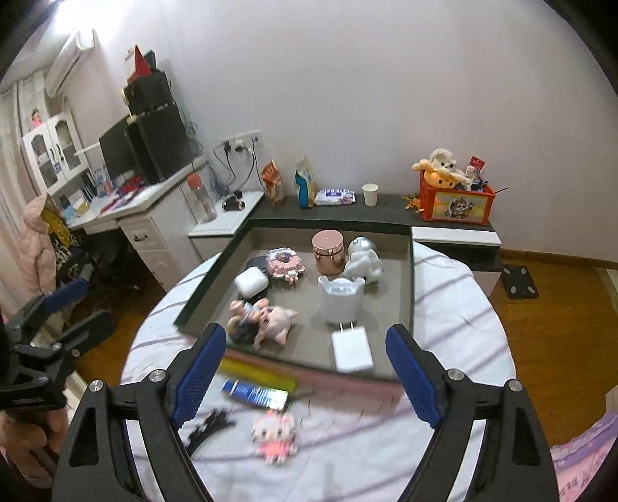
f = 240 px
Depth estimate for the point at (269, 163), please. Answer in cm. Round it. Looks like 112 centimetres.
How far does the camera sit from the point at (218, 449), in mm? Roughly 194 millimetres.
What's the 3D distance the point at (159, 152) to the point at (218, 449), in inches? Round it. Around 48 inches.
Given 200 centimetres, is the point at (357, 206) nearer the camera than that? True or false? true
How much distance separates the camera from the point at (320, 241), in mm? It's 340 millimetres away.
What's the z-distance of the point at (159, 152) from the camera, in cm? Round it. It's roughly 91 centimetres from the lens.
